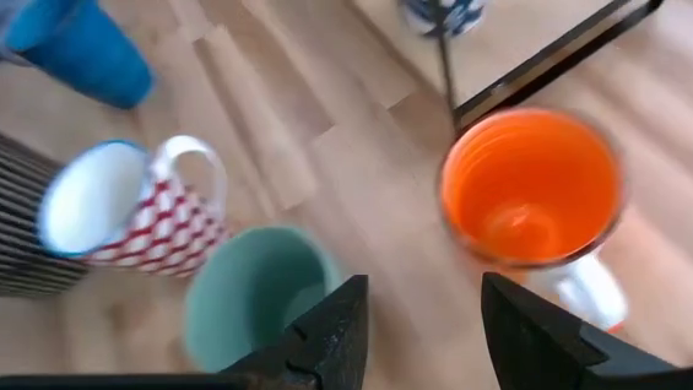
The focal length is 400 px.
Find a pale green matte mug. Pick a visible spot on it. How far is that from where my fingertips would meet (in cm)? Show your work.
Where the fingertips would meet: pixel (429, 289), depth ≈ 10.9 cm
Pale green matte mug: pixel (269, 275), depth ≈ 26.6 cm
Forward = object depth - fingertip depth = 26.6 - 10.9 = 15.7 cm
Right of the fingertips ≈ -9.2 cm
Down from the fingertips ≈ 1.7 cm
Distance = √(forward² + right² + down²) = √(15.7² + (-9.2)² + 1.7²) = 18.3 cm
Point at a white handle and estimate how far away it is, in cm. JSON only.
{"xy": [588, 290], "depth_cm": 18.4}
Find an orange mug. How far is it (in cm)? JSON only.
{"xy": [531, 177], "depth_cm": 24.1}
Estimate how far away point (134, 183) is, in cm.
28.5
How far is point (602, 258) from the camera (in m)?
0.266
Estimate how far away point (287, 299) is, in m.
0.296
